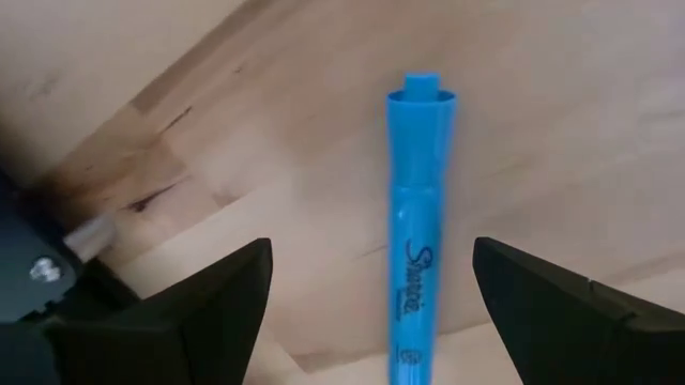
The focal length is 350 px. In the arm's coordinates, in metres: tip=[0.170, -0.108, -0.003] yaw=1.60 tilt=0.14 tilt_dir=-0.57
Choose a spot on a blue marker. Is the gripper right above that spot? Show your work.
Blue marker: at (420, 214)
Where the gripper would land: (377, 224)
Gap right in the image ≈ 0.011 m
Gap up in the image ≈ 0.016 m
Image right, in the arm's axes = (cos(yaw), sin(yaw)) = (cos(1.60), sin(1.60)) = (-0.029, 1.000)
Image up, in the arm's axes = (-sin(yaw), cos(yaw)) = (-1.000, -0.029)
Move = gap right * image right + gap up * image up = 0.011 * (-0.029, 1.000) + 0.016 * (-1.000, -0.029) = (-0.016, 0.011) m
Target = tip + move = (0.170, -0.108) + (-0.016, 0.011) = (0.154, -0.097) m
Distance to move = sqrt((-0.016)^2 + 0.011^2) = 0.019 m
Lined up (within 0.02 m)? 0.019 < 0.02, so yes
